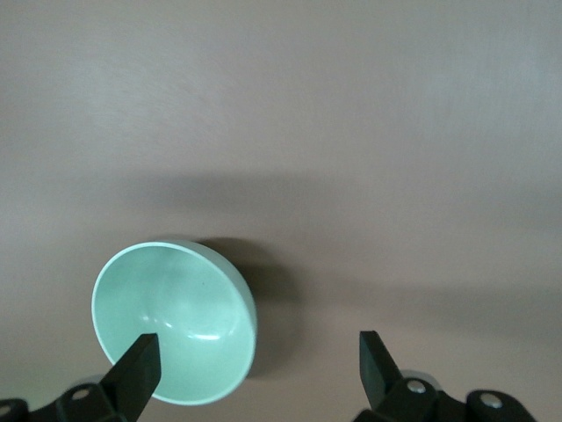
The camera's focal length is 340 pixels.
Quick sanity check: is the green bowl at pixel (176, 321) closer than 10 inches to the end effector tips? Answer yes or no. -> Yes
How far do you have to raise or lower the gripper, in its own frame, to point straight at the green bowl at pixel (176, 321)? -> 2.2 inches down
